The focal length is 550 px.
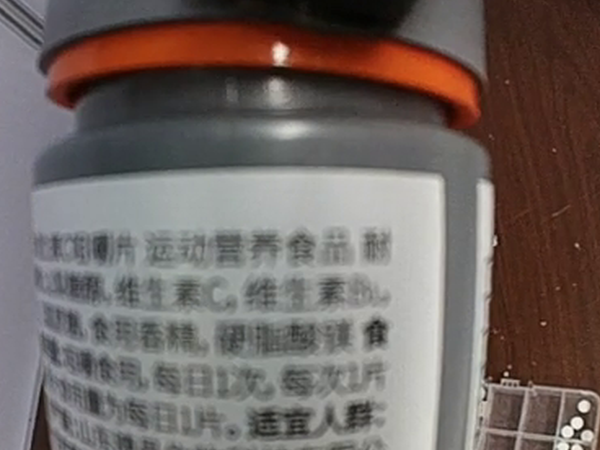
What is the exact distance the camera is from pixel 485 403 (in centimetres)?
34.4

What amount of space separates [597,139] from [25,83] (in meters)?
0.722

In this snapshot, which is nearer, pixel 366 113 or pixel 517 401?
pixel 366 113

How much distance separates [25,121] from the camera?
0.700m

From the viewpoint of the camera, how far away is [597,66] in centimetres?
43.1

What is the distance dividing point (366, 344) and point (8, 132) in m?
0.759

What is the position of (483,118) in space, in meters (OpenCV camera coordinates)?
(0.163, -0.096, 0.466)

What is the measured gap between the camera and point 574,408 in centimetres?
31.7

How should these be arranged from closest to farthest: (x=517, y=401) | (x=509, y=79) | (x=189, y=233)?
(x=189, y=233), (x=517, y=401), (x=509, y=79)

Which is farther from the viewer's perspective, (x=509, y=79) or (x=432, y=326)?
(x=509, y=79)

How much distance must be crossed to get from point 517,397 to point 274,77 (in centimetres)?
35.3

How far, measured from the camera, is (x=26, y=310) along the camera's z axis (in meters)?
0.630

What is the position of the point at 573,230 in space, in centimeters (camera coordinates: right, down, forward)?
(20.4, 0.2, 37.8)

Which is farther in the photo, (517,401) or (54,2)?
(517,401)

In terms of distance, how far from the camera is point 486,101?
47.1cm

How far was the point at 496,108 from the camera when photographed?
463 millimetres

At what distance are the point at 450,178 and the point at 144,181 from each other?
2.5 cm

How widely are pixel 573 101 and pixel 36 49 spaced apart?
727 mm

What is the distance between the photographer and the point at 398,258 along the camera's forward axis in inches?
1.65

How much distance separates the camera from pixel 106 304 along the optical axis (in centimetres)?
4.2

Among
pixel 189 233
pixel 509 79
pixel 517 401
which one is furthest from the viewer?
pixel 509 79

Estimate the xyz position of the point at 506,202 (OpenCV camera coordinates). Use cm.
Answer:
(16.4, -1.9, 41.6)

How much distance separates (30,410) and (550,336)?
22.61 inches
